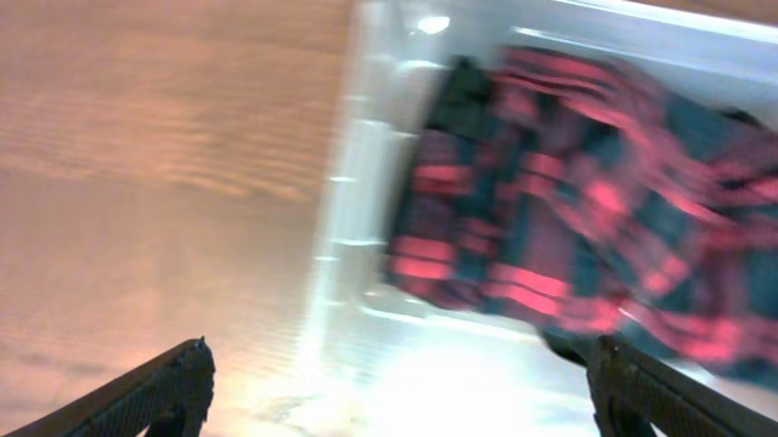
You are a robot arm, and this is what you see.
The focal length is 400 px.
**Question:** how far ahead of the gripper tips is the container at pixel <455, 372> along its axis
Use millimetres. Digits only.
**Answer:** 211

**Question:** My camera shows the container at pixel <455, 372>; should I move up or down in this frame to point straight at it?
**Answer:** down

**Question:** Must the end effector translate rightward to align with the container at pixel <455, 372>? True or false?
**Answer:** True.

